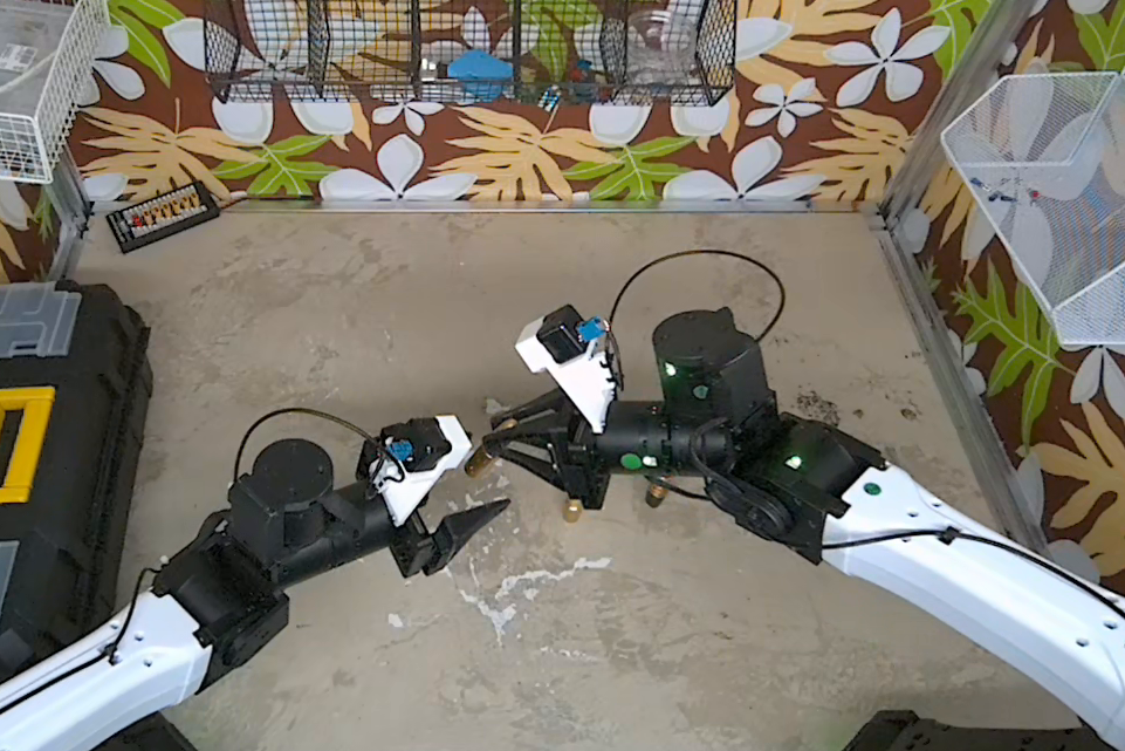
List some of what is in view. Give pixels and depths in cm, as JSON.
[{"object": "small black tray", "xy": [180, 211], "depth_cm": 120.7}, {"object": "black wire basket", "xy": [452, 9], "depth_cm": 98.5}, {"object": "blue item in basket", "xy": [488, 75], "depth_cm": 95.4}]
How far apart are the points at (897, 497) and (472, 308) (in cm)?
65.4
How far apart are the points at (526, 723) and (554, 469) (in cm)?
30.2
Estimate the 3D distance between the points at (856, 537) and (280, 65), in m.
0.859
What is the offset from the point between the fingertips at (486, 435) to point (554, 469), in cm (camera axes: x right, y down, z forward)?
5.1, 2.0, -4.3
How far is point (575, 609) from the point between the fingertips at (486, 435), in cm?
28.1
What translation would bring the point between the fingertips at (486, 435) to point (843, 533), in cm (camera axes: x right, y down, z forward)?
21.0, 2.9, -18.8
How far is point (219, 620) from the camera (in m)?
0.582
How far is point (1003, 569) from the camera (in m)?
0.484
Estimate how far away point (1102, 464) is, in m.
0.873
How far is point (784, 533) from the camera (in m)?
0.560
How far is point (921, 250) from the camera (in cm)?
122.8
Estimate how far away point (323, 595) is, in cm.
88.8
